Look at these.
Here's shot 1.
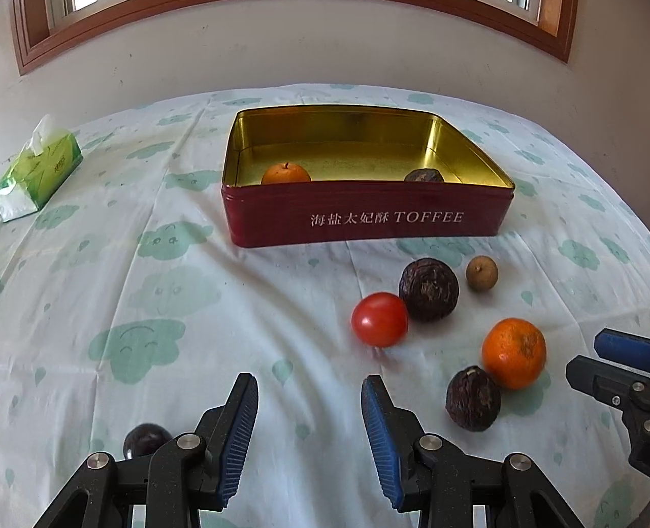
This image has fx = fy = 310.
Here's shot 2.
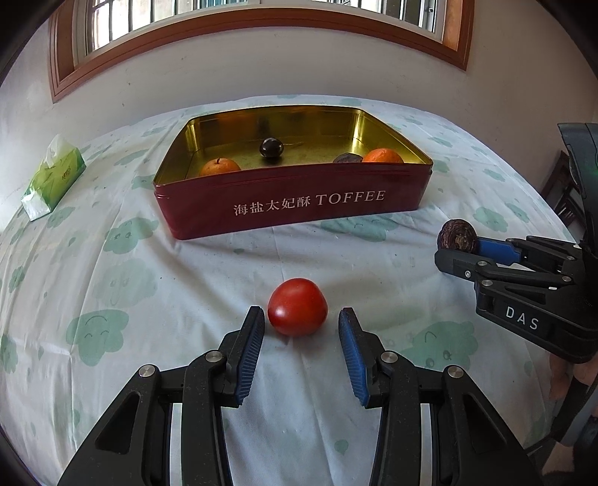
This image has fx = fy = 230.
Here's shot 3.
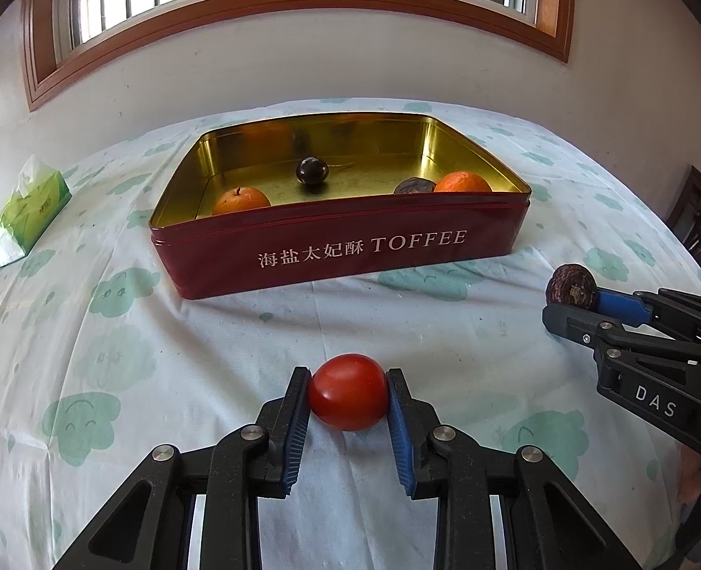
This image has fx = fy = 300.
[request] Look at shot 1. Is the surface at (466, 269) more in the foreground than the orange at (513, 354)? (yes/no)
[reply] no
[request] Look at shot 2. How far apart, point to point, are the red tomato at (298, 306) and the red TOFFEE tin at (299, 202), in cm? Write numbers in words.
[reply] nine centimetres
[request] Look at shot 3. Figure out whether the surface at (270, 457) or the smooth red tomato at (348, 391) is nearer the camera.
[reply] the surface at (270, 457)
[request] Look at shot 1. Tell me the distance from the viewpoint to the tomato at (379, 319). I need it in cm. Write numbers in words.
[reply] sixteen centimetres
